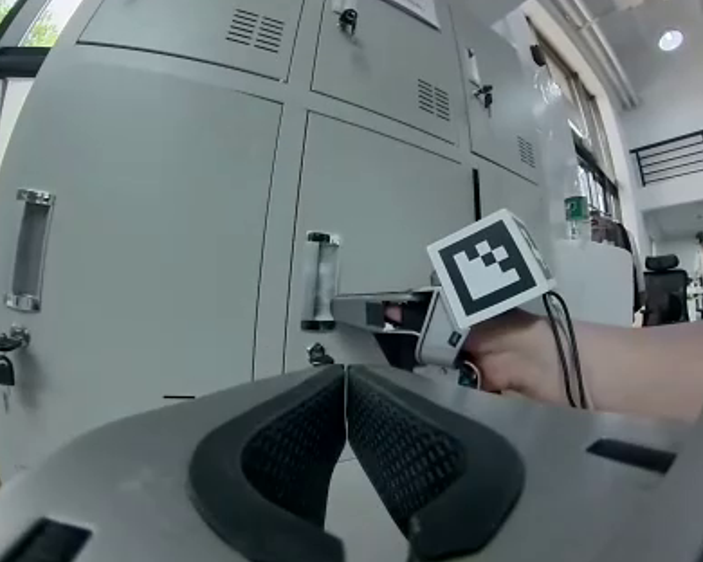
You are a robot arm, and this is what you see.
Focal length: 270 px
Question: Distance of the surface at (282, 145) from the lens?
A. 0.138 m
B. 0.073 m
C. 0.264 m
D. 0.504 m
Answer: C.

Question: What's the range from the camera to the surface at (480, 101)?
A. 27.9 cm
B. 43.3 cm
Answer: B.

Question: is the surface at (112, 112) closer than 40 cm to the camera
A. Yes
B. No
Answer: A.

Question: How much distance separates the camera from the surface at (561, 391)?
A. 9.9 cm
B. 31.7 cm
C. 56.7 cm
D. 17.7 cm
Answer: D.

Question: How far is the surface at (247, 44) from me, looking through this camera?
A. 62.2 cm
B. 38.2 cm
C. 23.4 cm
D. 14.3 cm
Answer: C.

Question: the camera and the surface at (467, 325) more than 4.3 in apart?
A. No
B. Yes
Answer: B.

